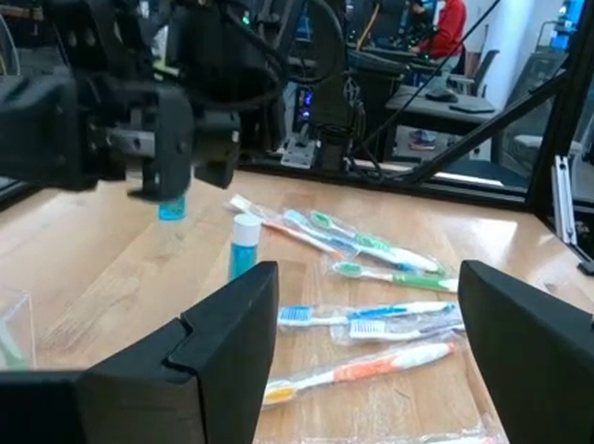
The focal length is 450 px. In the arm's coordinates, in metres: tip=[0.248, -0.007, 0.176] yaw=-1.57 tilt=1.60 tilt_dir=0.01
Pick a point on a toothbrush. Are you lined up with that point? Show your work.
Toothbrush: pixel (407, 359)
Going straight down, the gripper lands: below the picture
Offset right in the picture ≈ 0.080 m
Offset up in the picture ≈ 0.206 m
Picture right, in the arm's axes = (cos(yaw), sin(yaw)) = (cos(-1.57), sin(-1.57)) = (0.001, -1.000)
Picture up, in the arm's axes = (-sin(yaw), cos(yaw)) = (1.000, 0.001)
Move = offset right × picture right + offset up × picture up = 0.080 × (0.001, -1.000) + 0.206 × (1.000, 0.001) = (0.206, -0.080) m
Target = tip + move = (0.248, -0.007) + (0.206, -0.080) = (0.454, -0.087) m
Length of the move = √(0.206² + (-0.080)²) = 0.221 m
Lined up (within 0.02 m)? 0.221 ≥ 0.02, so no
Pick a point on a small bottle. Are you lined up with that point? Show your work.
Small bottle: pixel (248, 225)
Going straight down, the gripper lands: below the picture
Offset right in the picture ≈ -0.061 m
Offset up in the picture ≈ 0.240 m
Picture right, in the arm's axes = (cos(yaw), sin(yaw)) = (cos(-1.57), sin(-1.57)) = (0.001, -1.000)
Picture up, in the arm's axes = (-sin(yaw), cos(yaw)) = (1.000, 0.001)
Move = offset right × picture right + offset up × picture up = -0.061 × (0.001, -1.000) + 0.240 × (1.000, 0.001) = (0.240, 0.061) m
Target = tip + move = (0.248, -0.007) + (0.240, 0.061) = (0.488, 0.054) m
Length of the move = √(0.240² + 0.061²) = 0.248 m
Lined up (within 0.02 m)? 0.248 ≥ 0.02, so no
